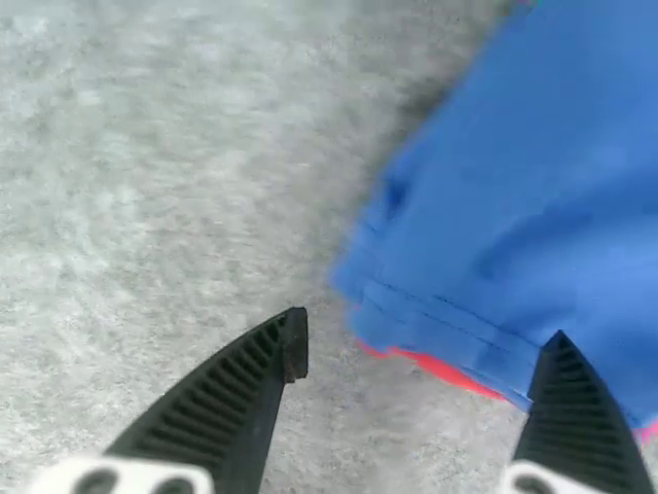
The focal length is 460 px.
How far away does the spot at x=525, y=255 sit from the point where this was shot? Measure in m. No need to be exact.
0.16 m.
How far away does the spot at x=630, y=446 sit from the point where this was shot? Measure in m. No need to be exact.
0.08 m.
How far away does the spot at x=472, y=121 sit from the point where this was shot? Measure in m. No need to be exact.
0.14 m.
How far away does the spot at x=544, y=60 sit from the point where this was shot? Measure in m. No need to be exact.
0.14 m.
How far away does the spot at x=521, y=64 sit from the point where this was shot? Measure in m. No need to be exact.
0.14 m.
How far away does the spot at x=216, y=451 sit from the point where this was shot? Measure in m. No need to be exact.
0.08 m.
